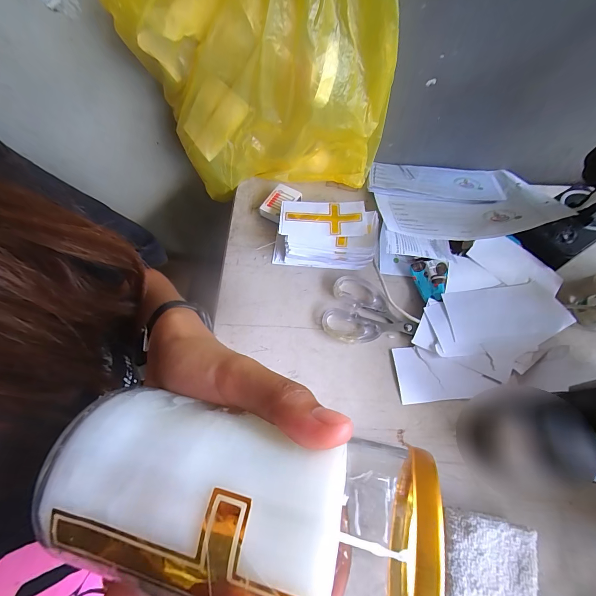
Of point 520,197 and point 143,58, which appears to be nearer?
point 143,58

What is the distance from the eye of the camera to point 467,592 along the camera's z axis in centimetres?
25.2

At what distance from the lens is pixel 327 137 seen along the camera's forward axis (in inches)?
15.28

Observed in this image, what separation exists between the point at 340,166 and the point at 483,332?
29.2cm

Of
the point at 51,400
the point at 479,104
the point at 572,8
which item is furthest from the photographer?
the point at 479,104

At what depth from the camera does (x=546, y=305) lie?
0.352m

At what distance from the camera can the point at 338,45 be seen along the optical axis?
0.314 meters

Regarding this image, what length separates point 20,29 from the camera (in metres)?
0.404

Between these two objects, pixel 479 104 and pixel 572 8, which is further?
pixel 479 104

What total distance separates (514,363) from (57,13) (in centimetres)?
68.4

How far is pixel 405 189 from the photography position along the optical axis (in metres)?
0.443

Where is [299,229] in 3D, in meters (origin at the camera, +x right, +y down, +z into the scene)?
(0.001, -0.085, 0.384)

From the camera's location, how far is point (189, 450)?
0.370 ft

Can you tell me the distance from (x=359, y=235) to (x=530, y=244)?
0.689 feet

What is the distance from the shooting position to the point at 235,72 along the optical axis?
33.8 centimetres

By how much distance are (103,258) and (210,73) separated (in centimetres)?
26.0

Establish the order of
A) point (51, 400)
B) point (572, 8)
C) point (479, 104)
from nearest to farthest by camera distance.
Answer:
1. point (51, 400)
2. point (572, 8)
3. point (479, 104)

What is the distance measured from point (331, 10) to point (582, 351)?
44.5 centimetres

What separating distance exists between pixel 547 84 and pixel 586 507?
478 mm

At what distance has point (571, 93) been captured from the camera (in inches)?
15.54

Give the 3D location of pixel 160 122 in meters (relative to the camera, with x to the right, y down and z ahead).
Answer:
(-0.223, -0.286, 0.503)

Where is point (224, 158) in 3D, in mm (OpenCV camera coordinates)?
(-99, -188, 417)

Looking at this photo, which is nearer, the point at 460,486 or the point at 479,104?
the point at 460,486
